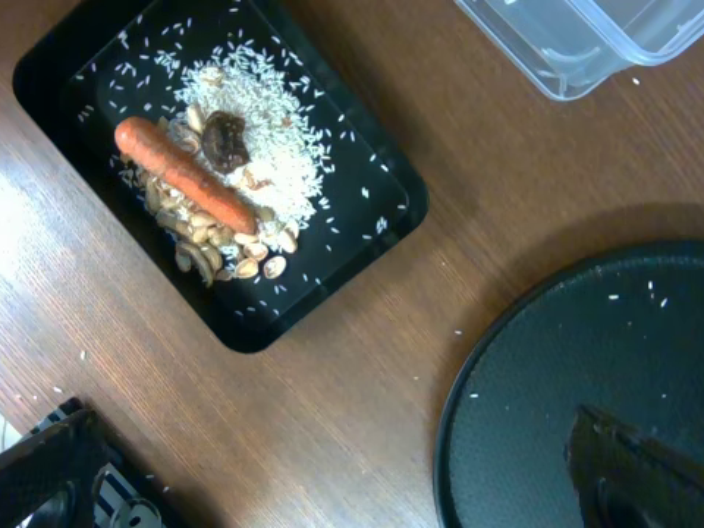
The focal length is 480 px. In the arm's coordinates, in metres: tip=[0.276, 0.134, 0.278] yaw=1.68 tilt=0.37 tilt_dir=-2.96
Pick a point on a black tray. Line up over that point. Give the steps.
Black tray: at (63, 74)
Going straight down, the gripper lands at: (349, 280)
Error right in the image ~ -0.221 m
Error up in the image ~ 0.155 m
Image right, in the arm's axes = (cos(yaw), sin(yaw)) = (cos(1.68), sin(1.68)) = (-0.109, 0.994)
Image up, in the arm's axes = (-sin(yaw), cos(yaw)) = (-0.994, -0.109)
Move = error right * image right + error up * image up = -0.221 * (-0.109, 0.994) + 0.155 * (-0.994, -0.109) = (-0.130, -0.237) m
New position = tip + move = (0.276, 0.134) + (-0.130, -0.237) = (0.146, -0.103) m
Distance to move = sqrt((-0.130)**2 + (-0.237)**2) = 0.270 m
Lined up already (within 0.02 m)? 0.270 >= 0.02, so no
